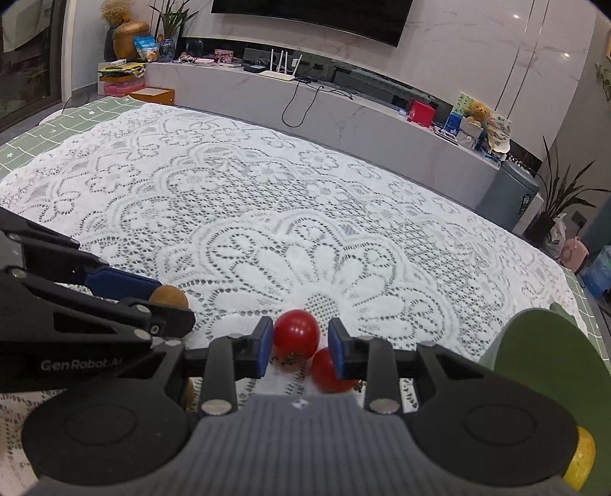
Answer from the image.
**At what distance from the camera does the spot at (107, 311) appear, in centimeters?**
9.3 cm

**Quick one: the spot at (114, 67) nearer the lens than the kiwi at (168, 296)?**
no

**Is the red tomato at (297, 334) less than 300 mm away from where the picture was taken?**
yes

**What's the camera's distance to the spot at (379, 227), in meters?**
0.310 m

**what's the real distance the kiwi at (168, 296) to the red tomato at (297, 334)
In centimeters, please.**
8.2 cm

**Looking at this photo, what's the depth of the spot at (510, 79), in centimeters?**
113.1 cm

